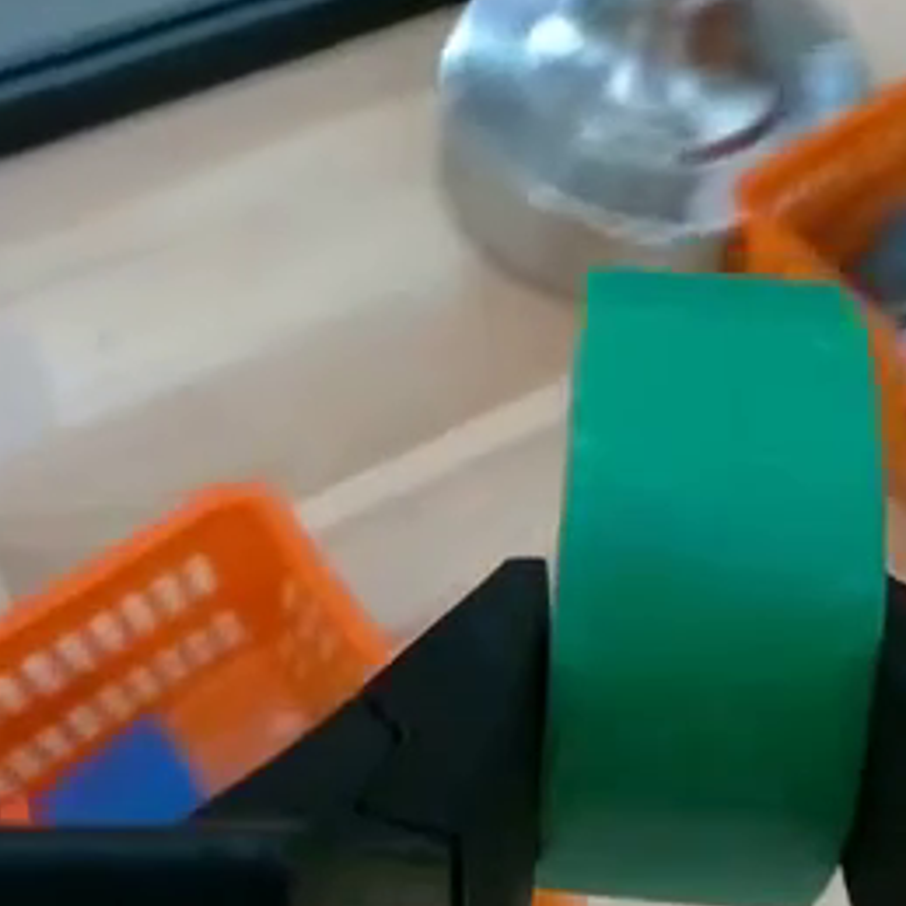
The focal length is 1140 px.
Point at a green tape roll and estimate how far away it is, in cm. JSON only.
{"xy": [718, 596], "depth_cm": 8.2}
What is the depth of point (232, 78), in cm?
36.7
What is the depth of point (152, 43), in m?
0.350
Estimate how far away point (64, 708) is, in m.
0.235
